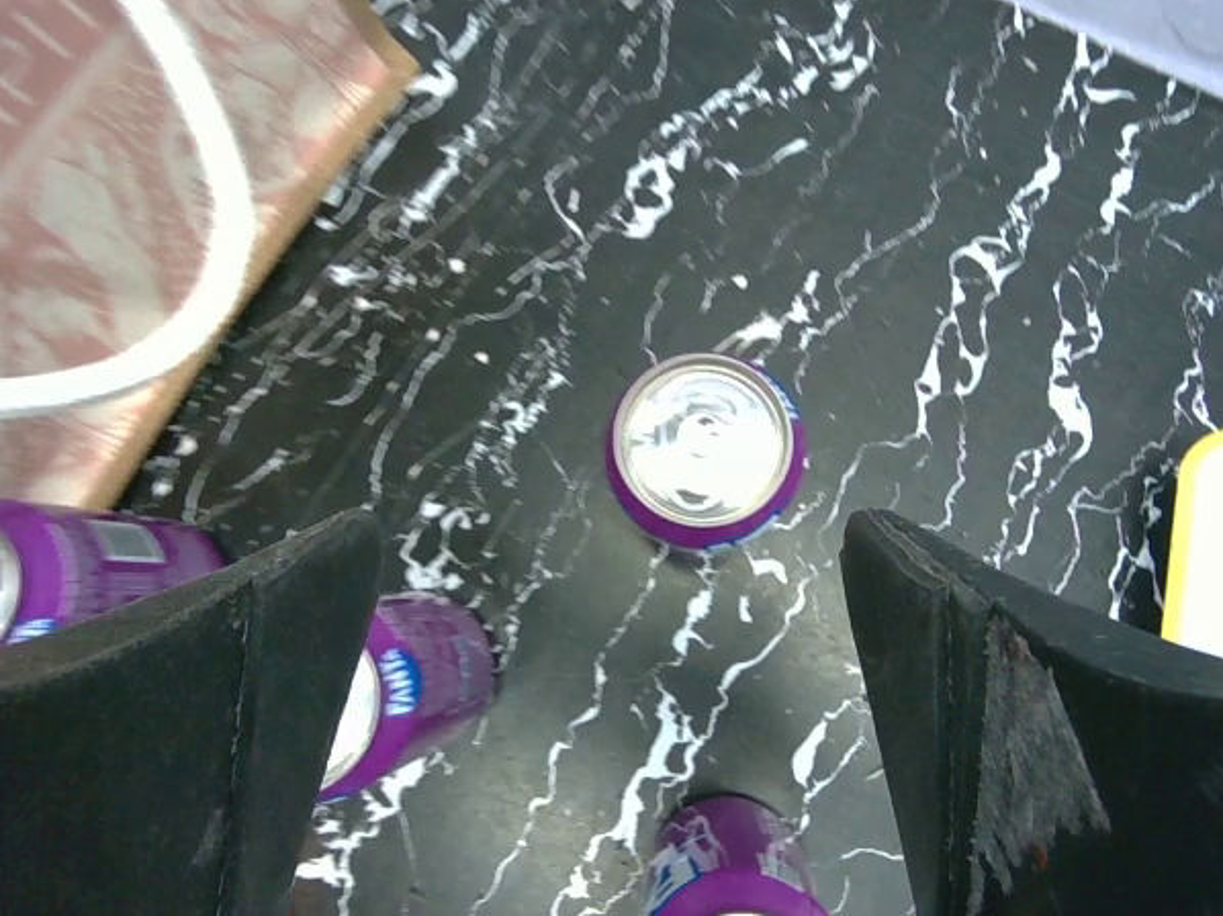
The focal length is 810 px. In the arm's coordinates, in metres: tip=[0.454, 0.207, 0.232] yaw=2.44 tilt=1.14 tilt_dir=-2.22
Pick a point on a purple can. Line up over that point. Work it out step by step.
Purple can: pixel (729, 855)
Where the gripper would land: (674, 594)
Gap right in the image ≈ 0.021 m
Gap up in the image ≈ -0.086 m
Image right, in the arm's axes = (cos(yaw), sin(yaw)) = (cos(2.44), sin(2.44)) = (-0.764, 0.645)
Image up, in the arm's axes = (-sin(yaw), cos(yaw)) = (-0.645, -0.764)
Move = gap right · image right + gap up · image up = 0.021 · (-0.764, 0.645) + (-0.086) · (-0.645, -0.764) = (0.039, 0.079) m
New position = tip + move = (0.454, 0.207) + (0.039, 0.079) = (0.493, 0.286) m
Length of the move = √(0.039² + 0.079²) = 0.088 m
Lined up before the move (within 0.02 m)? 0.088 ≥ 0.02, so no
